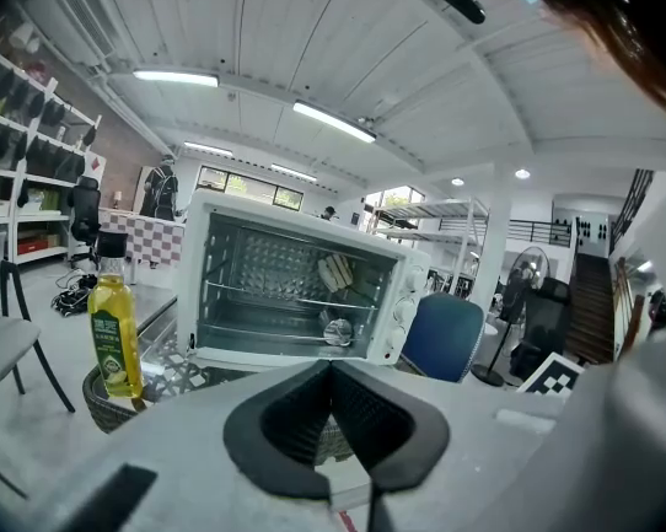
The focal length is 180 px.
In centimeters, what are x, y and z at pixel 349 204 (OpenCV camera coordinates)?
(48.3, -178.8, 521.9)

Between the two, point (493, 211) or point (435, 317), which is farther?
point (493, 211)

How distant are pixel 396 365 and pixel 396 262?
27.6cm

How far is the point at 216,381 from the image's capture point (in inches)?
9.37

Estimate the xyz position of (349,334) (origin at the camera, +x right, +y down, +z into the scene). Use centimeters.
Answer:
(3.9, 16.0, 41.4)

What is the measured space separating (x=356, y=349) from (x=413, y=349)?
0.47 metres

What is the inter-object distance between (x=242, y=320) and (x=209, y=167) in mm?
5352

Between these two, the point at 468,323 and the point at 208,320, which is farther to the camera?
the point at 468,323

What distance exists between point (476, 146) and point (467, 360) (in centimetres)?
316.2

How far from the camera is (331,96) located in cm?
201.5

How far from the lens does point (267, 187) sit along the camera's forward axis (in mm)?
4521

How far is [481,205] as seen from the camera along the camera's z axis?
191.8 cm

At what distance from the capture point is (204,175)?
12.886 ft

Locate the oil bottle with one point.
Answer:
(114, 334)

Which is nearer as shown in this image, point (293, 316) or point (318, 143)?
point (293, 316)

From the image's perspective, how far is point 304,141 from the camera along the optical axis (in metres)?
3.42

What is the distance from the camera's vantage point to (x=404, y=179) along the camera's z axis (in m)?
3.67

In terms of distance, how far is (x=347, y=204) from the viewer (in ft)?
17.05
